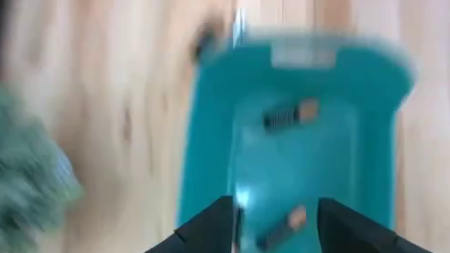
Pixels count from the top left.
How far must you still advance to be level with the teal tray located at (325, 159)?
The teal tray located at (325, 159): 15.2 centimetres.

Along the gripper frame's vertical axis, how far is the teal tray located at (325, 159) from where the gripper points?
The gripper should go 3.2 centimetres down.

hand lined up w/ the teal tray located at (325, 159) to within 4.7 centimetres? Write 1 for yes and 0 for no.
0

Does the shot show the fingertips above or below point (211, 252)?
The fingertips appear above point (211, 252) in the shot.

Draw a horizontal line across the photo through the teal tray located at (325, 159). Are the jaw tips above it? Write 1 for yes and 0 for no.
0.

